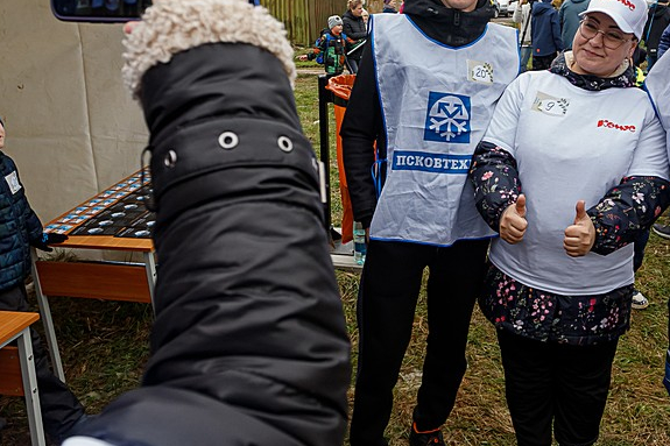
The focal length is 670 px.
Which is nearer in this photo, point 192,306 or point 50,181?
point 192,306

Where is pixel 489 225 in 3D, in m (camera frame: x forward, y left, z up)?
(2.38, -0.55, -0.01)

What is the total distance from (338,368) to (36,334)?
126 inches

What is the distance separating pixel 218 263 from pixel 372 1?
2019 centimetres

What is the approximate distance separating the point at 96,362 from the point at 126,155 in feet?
4.85

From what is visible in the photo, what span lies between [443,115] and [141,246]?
173cm

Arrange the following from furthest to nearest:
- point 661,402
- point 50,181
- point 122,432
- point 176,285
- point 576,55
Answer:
point 50,181
point 661,402
point 576,55
point 176,285
point 122,432

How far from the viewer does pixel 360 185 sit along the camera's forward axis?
2750 mm

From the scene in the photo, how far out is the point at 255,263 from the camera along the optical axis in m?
0.67

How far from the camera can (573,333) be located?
2386 millimetres

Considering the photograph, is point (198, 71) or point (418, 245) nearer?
point (198, 71)

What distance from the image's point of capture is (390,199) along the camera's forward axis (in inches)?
103

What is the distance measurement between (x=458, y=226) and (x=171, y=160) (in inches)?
79.6

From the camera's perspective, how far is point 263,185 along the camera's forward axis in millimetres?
694

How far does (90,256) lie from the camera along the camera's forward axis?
4.92 m

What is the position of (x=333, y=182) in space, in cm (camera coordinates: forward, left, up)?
(626, 1, 39)

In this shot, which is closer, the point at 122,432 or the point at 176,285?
the point at 122,432

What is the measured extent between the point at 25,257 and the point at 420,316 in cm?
241

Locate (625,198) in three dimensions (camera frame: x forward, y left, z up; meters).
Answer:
(2.23, -0.98, 0.08)

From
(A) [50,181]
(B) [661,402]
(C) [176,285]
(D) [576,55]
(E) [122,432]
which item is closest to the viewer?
(E) [122,432]

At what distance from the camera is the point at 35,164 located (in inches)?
189

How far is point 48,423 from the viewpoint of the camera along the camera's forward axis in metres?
3.20

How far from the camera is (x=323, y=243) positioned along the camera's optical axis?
71cm
